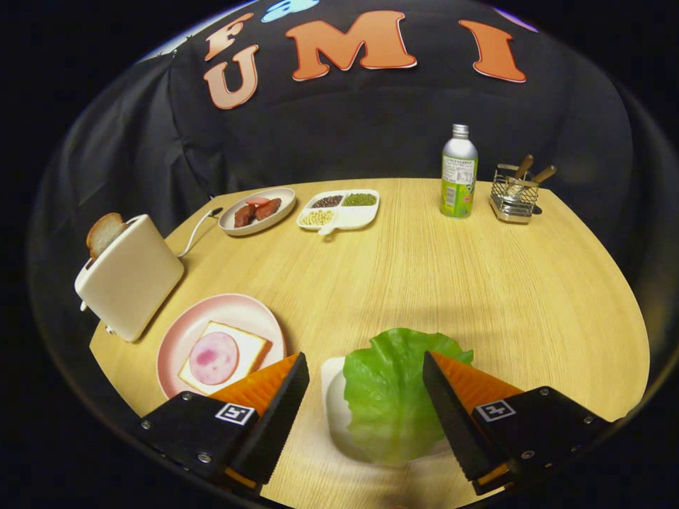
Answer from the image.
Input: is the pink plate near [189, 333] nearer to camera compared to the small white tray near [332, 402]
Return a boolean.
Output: False
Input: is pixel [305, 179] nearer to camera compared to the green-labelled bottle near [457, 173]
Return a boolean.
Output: False
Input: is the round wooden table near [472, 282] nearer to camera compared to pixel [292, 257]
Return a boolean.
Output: True
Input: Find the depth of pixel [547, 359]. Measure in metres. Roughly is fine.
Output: About 0.15 m.
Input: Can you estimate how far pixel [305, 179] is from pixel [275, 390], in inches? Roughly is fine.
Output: 32 in
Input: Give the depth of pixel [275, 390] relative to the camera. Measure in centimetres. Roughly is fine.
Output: That's 9 cm.
